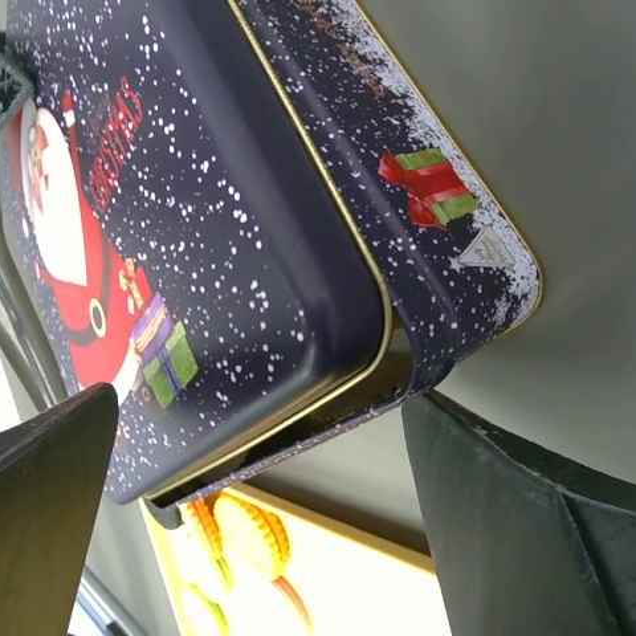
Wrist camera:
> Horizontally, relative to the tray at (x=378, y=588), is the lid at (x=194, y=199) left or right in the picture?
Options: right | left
left
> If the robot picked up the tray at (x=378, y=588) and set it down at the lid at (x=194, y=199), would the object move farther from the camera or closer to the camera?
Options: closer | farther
closer
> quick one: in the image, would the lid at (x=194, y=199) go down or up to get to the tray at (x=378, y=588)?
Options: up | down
down
